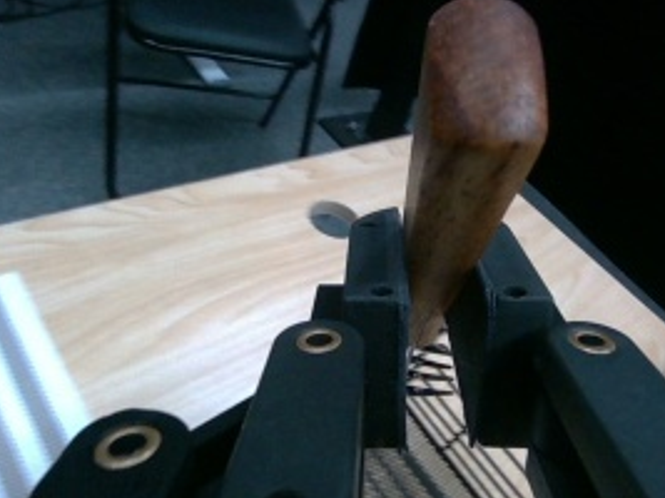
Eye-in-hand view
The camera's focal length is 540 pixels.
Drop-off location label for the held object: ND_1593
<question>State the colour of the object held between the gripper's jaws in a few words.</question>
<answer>Reddish brown</answer>
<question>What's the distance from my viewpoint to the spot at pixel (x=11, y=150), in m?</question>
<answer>1.285</answer>
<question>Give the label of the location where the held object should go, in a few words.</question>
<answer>ND_1593</answer>
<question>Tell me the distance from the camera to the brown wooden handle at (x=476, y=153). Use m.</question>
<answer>0.056</answer>
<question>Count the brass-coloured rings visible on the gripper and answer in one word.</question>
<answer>Three</answer>
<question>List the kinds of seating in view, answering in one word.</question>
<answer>Chair</answer>
